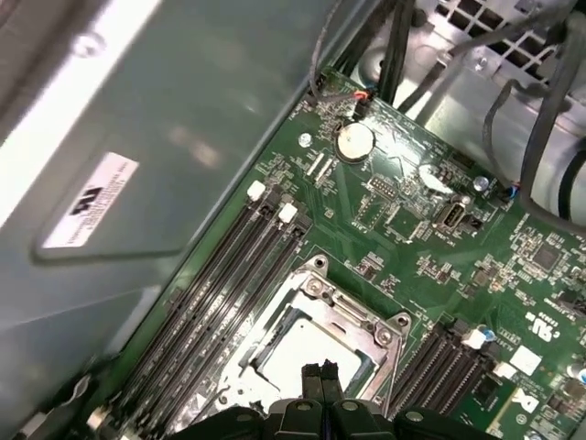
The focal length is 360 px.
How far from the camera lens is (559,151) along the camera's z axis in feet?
0.697

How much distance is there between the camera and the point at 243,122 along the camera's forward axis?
16.4 centimetres

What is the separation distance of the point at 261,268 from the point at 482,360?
12.5 centimetres

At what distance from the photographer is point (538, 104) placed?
21.3cm

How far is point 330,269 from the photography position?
0.666 feet

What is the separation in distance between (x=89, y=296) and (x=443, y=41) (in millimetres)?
235

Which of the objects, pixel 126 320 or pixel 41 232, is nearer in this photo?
pixel 41 232

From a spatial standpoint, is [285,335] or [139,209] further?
[285,335]

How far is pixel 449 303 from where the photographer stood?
0.199 m

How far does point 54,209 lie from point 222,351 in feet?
0.458

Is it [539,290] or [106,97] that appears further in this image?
[539,290]

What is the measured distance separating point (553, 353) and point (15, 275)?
0.798 feet

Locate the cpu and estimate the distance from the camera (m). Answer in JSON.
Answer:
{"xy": [293, 353], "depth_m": 0.194}

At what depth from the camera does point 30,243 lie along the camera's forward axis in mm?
87

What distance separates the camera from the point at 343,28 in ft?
0.658

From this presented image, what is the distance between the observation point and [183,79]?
0.335 feet

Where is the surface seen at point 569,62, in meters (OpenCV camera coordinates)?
(0.100, -0.059, 0.130)

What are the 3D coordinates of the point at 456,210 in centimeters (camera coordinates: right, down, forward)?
(8.6, -0.8, 18.8)
